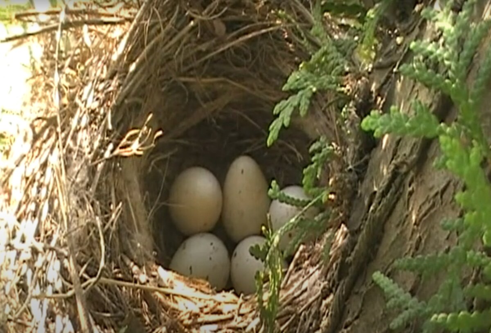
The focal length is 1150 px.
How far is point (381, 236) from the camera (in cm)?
18.8
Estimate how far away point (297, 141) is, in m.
0.272
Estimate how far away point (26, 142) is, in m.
0.232
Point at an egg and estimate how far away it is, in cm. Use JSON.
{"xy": [245, 199], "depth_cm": 26.4}
